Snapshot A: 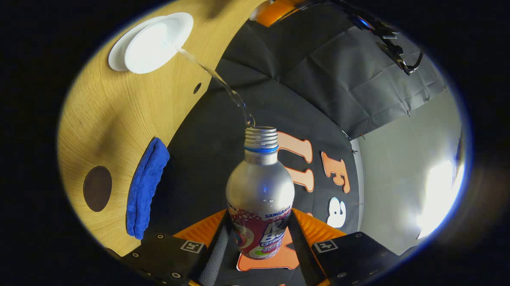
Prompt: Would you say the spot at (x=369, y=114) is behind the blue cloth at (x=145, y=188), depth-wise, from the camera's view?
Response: yes

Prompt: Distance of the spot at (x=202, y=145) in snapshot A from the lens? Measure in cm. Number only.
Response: 51.5

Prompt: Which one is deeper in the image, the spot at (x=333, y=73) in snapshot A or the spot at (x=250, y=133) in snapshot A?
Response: spot at (x=333, y=73) in snapshot A

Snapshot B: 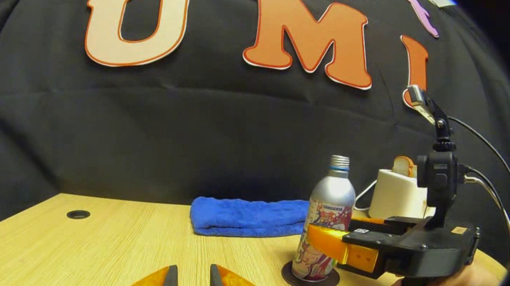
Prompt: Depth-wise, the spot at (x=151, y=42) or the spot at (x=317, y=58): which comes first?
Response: spot at (x=151, y=42)

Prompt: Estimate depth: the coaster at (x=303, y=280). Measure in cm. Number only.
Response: 27.3

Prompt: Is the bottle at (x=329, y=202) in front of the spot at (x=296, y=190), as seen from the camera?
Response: yes

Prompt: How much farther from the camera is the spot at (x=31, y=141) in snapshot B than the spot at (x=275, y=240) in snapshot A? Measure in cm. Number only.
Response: 29.5

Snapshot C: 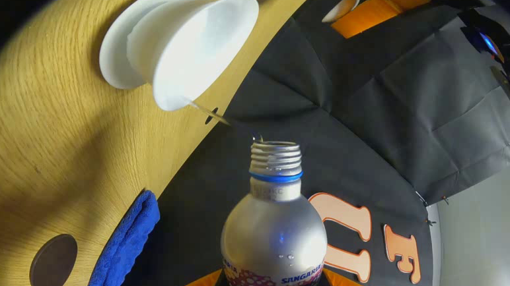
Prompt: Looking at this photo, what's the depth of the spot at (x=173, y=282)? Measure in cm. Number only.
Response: 35.1

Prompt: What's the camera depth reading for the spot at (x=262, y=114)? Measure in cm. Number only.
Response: 80.1

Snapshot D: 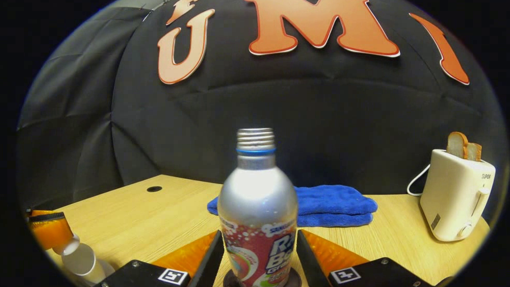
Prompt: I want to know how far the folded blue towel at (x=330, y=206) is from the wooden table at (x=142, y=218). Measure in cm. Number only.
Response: 41.3

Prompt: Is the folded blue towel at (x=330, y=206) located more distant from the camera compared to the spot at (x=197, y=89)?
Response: no

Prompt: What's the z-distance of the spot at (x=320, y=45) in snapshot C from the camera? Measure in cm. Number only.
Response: 79.1

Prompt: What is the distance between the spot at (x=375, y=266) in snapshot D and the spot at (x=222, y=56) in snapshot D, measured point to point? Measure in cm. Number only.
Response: 53.2

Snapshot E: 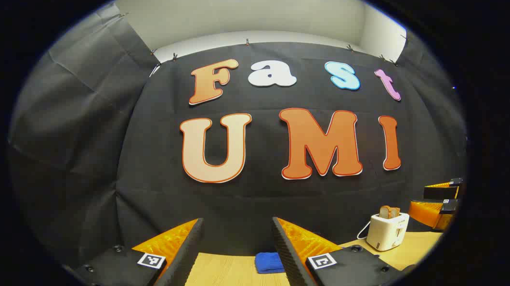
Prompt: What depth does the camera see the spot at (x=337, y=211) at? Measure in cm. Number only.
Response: 51.3

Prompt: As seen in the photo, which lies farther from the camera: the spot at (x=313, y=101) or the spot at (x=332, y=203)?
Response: spot at (x=313, y=101)

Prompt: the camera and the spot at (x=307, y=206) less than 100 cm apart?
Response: yes

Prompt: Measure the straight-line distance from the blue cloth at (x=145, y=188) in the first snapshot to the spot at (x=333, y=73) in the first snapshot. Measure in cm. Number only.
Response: 125.6

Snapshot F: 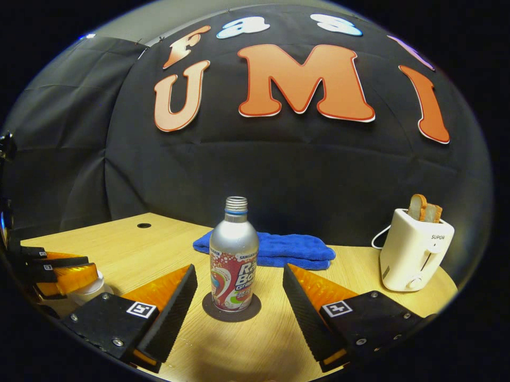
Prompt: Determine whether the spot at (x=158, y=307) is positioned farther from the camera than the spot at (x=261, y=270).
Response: no

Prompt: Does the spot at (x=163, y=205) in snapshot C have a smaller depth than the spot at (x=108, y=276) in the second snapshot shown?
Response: no

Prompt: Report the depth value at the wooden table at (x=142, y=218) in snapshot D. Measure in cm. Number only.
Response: 28.7

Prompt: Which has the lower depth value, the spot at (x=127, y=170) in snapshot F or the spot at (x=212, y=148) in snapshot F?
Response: spot at (x=212, y=148) in snapshot F

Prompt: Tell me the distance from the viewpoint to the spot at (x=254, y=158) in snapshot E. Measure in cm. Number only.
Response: 59.5

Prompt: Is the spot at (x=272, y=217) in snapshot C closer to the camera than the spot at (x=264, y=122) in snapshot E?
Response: yes

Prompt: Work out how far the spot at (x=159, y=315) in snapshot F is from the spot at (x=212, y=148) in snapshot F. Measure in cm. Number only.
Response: 51.4

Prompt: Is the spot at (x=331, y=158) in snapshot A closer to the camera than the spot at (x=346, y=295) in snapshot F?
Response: no

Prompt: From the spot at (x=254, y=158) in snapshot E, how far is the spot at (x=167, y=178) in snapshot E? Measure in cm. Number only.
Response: 38.6

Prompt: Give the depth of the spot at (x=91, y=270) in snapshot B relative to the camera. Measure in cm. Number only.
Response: 20.3

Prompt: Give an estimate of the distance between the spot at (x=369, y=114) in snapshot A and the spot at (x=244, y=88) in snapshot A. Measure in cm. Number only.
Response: 122.5

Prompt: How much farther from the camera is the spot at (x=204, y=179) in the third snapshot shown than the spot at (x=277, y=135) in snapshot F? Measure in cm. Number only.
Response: 12.0

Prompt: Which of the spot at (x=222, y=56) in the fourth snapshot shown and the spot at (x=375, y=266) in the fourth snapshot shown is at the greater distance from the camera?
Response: spot at (x=222, y=56) in the fourth snapshot shown

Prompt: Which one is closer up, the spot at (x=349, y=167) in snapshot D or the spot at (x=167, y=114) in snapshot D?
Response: spot at (x=349, y=167) in snapshot D

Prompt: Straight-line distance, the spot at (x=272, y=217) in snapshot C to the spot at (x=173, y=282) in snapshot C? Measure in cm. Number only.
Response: 44.8

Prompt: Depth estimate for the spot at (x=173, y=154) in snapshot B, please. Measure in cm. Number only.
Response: 53.8

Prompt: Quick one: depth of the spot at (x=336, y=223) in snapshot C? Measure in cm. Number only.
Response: 60.2

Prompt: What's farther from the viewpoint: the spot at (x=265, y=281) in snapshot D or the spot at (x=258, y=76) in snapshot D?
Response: spot at (x=258, y=76) in snapshot D

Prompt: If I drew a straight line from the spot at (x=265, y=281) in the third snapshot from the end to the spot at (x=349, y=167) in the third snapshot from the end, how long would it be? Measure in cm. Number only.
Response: 34.6

